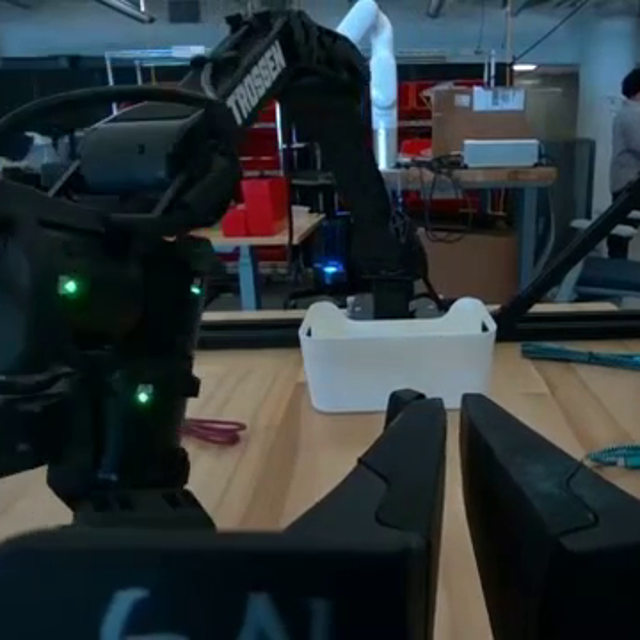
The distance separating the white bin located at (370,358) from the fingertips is 442 millimetres.
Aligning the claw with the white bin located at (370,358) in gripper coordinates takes 47 millimetres left and 160 millimetres down.
